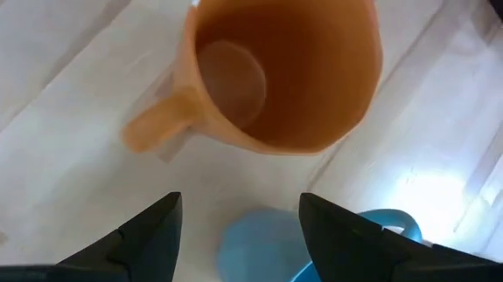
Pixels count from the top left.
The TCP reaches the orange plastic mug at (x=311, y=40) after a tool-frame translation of 1.4 inches right, 2.4 inches up and 2.6 inches forward.
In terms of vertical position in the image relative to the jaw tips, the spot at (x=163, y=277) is further down.
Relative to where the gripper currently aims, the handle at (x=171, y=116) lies 1.2 inches left and 1.2 inches up.
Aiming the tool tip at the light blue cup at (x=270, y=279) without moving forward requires 0.4 inches right and 1.6 inches down.
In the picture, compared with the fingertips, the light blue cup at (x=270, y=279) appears lower.
